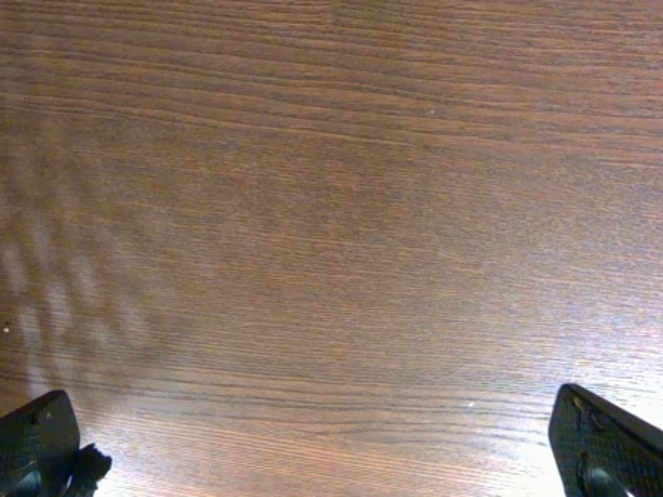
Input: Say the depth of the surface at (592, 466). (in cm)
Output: 8.4
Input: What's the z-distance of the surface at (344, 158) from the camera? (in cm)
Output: 24.3
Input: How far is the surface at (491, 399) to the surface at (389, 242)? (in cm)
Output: 10.6
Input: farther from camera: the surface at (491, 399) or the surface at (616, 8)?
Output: surface at (491, 399)
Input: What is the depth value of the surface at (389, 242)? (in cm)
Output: 25.2
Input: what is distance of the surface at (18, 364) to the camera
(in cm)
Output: 28.9
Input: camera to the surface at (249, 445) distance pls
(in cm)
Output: 28.9
